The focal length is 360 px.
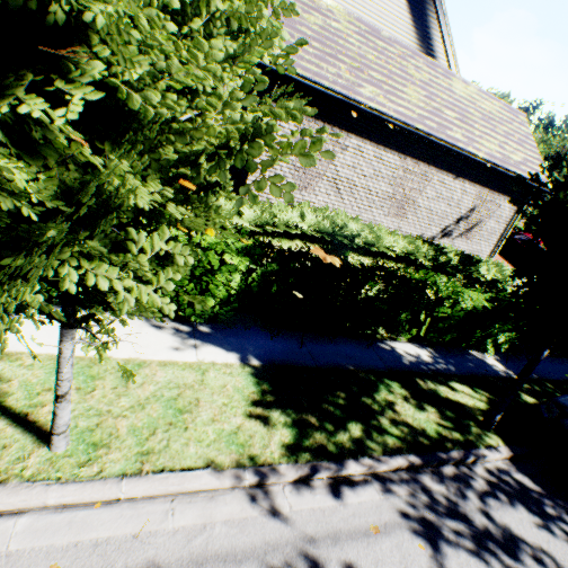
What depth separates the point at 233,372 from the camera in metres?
5.94

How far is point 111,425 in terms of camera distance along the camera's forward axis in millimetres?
4426

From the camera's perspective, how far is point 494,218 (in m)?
12.8

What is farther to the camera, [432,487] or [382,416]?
[382,416]

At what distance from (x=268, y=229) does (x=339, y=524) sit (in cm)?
704

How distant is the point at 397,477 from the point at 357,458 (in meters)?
0.68

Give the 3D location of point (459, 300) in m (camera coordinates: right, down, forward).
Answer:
(4.24, 0.40, 8.48)

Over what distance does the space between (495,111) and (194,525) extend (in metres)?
15.4

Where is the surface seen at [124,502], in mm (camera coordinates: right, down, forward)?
(-1642, 2264, 3831)

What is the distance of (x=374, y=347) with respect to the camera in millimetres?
8205

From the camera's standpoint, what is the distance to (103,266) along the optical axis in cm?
230

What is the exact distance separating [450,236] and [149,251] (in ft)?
40.8

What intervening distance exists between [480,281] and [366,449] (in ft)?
34.4

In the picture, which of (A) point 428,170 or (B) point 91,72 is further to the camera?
(A) point 428,170

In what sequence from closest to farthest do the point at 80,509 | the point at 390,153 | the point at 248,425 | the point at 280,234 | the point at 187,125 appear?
1. the point at 187,125
2. the point at 80,509
3. the point at 248,425
4. the point at 280,234
5. the point at 390,153

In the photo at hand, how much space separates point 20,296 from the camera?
217 centimetres

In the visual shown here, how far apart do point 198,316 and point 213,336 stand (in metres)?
0.50

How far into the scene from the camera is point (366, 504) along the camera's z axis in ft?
15.3

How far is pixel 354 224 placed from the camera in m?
10.5

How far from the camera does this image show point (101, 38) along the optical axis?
5.97 feet

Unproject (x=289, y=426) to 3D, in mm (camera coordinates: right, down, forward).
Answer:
(87, 2086, 5271)

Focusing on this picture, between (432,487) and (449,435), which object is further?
(449,435)

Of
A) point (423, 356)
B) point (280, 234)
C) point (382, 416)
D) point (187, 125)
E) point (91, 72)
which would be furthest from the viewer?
point (280, 234)
